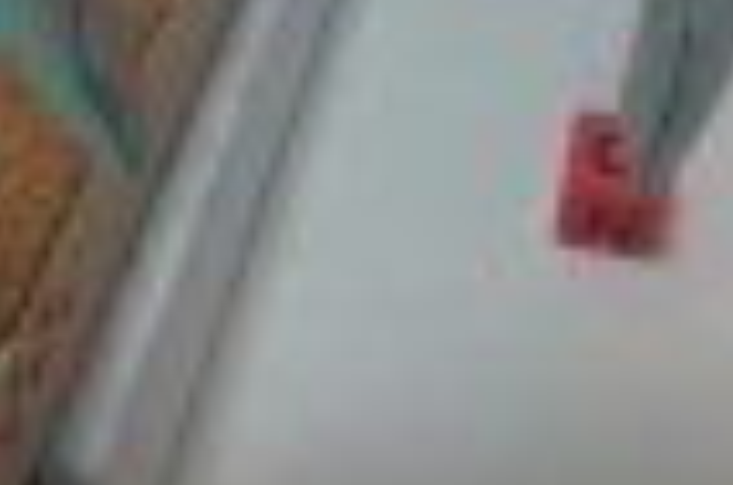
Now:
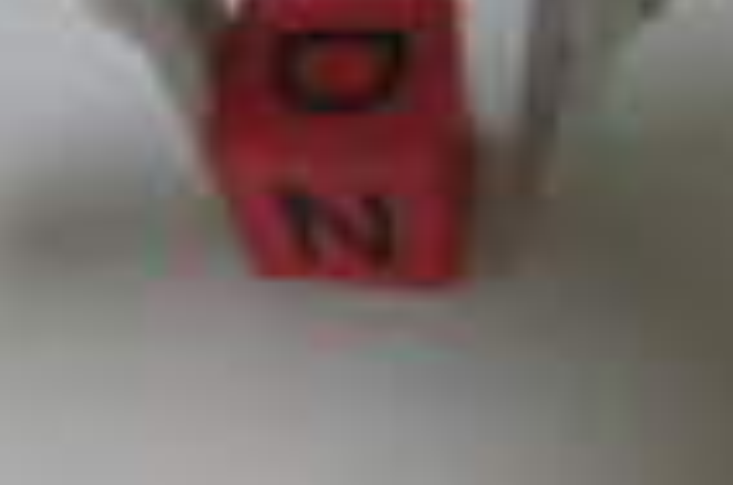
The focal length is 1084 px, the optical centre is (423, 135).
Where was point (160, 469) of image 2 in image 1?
[529, 337]
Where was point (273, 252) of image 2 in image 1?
[581, 246]
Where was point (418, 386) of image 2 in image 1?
[644, 317]
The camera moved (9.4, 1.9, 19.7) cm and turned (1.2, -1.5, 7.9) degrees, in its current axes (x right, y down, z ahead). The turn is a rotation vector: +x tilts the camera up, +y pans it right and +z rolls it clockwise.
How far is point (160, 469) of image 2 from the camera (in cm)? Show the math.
Same point in image 1: (529, 337)
Lens distortion: small
Corrected for the turn = (529, 337) rotated by (-1.2, 1.5, -7.9) degrees = (587, 343)
Disparity in x = 587 - 160 = 427 px
Pixels from centre = 587 - 423 = 164 px
Depth = (focal length * move right - pixels from centre * move ahead) / disparity = (1084 * 9.4 - 164 * 19.7) / 427 = (10189.6 - 3230.8) / 427 = 6958.8 / 427 = 16.3 cm
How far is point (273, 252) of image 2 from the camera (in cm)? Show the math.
Same point in image 1: (581, 246)
Lens distortion: small
Corrected for the turn = (581, 246) rotated by (-1.2, 1.5, -7.9) degrees = (626, 245)
Disparity in x = 626 - 273 = 353 px
Pixels from centre = 626 - 423 = 203 px
Depth = (focal length * move right - pixels from centre * move ahead) / disparity = (1084 * 9.4 - 203 * 19.7) / 353 = (10189.6 - 3999.1) / 353 = 6190.5 / 353 = 17.5 cm
